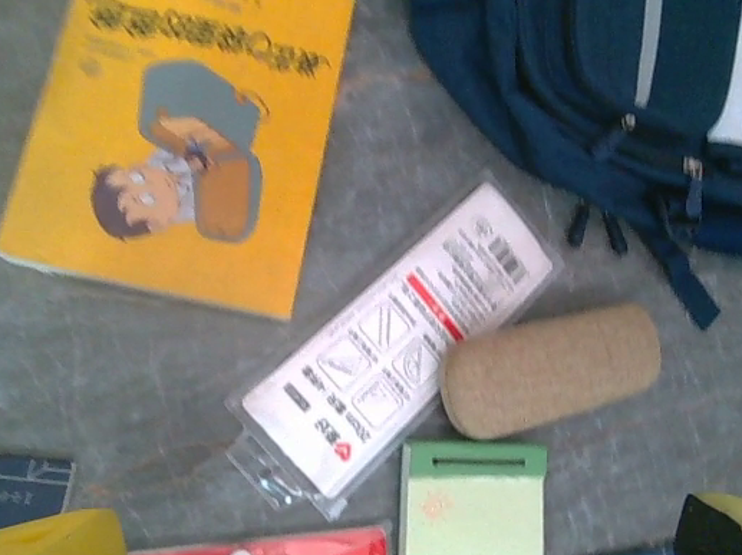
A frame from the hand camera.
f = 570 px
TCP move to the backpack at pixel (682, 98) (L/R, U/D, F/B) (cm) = right 19.2, up 3.9, forward 34.0
